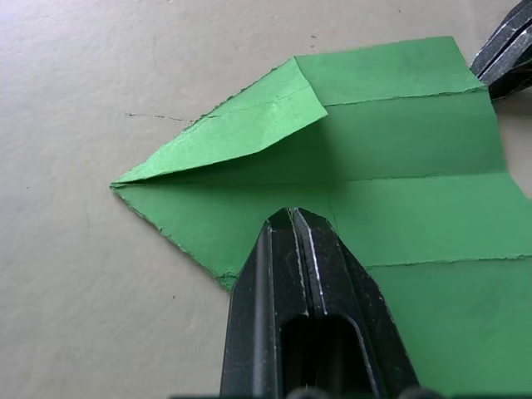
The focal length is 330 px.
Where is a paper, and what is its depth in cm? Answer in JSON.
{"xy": [377, 139], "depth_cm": 11.8}
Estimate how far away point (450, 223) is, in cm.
10.5
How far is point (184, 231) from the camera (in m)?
0.098
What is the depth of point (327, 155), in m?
0.113
